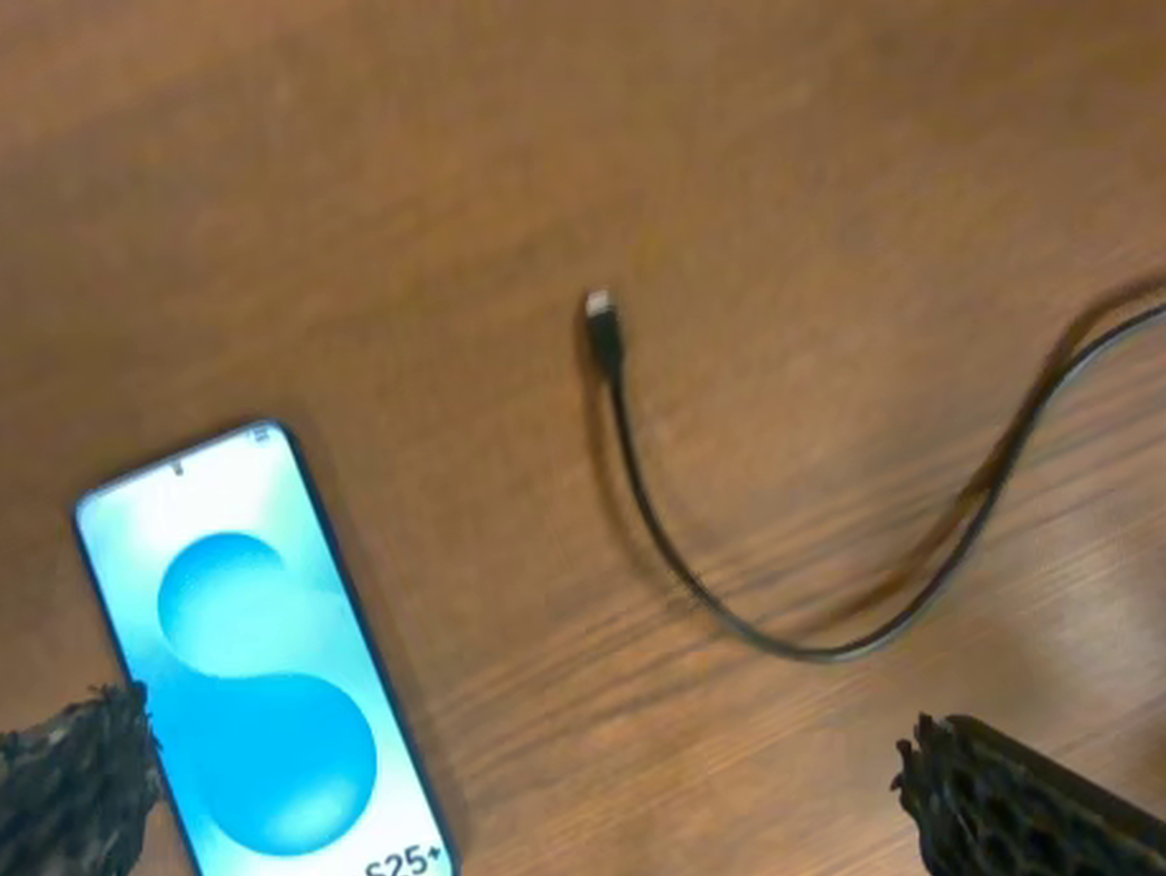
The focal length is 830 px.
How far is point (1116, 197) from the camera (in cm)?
29.8
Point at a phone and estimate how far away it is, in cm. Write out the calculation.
Position in the image: (309, 818)
Edge pixels: (156, 734), (374, 649)
Apparent span = √((374 − 156)² + (734 − 649)²) = 234 px
Physical span ≈ 7.5 cm
Depth = focal length × physical span ÷ apparent span = 830 × 7.5 ÷ 234 = 26.6 cm
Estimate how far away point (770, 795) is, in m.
0.267
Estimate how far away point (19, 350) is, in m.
0.286
